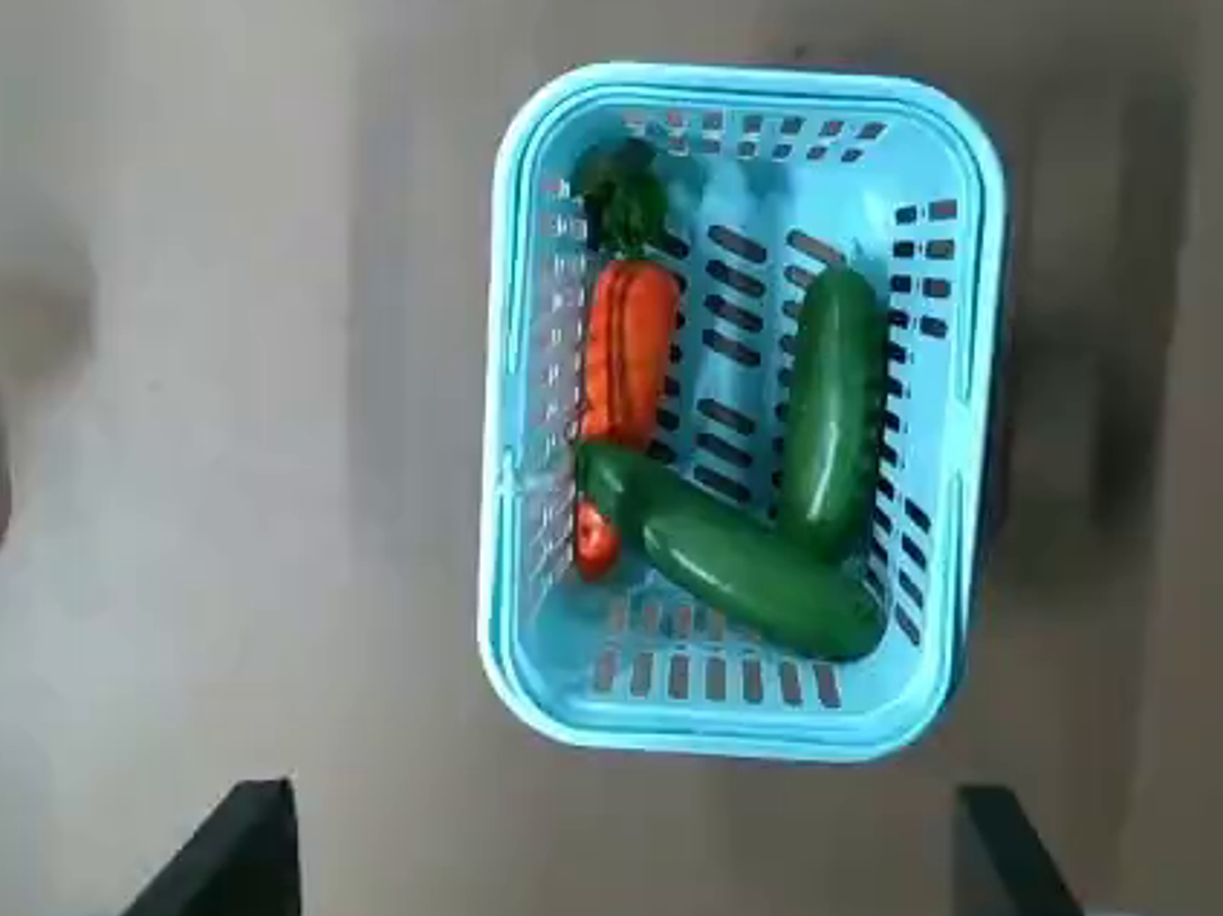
### Let me know whether the basket at (796, 169) exceeds 12 cm in width. Return a boolean.
True

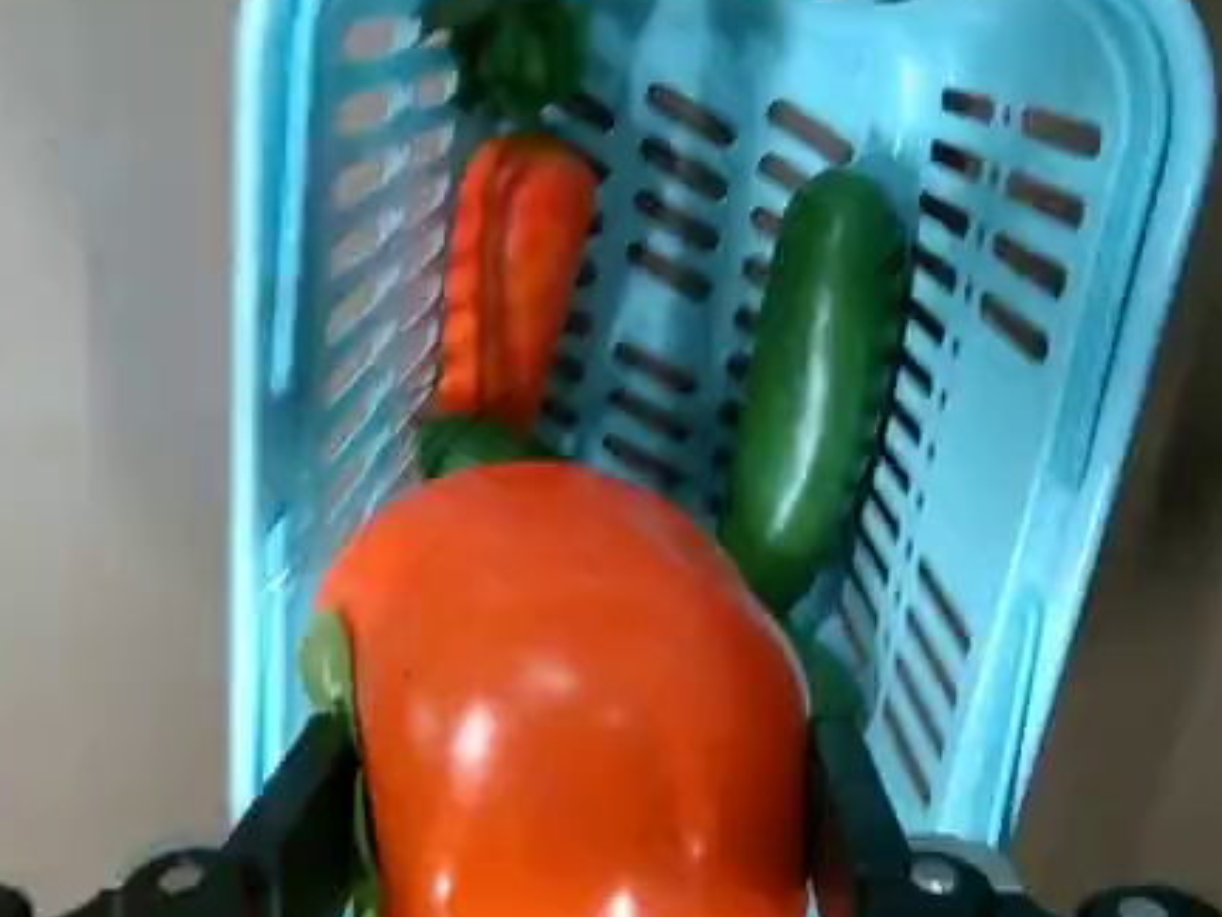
### Let me know whether the red pepper at (530, 188) exceeds 2 cm in width. Return a boolean.
True

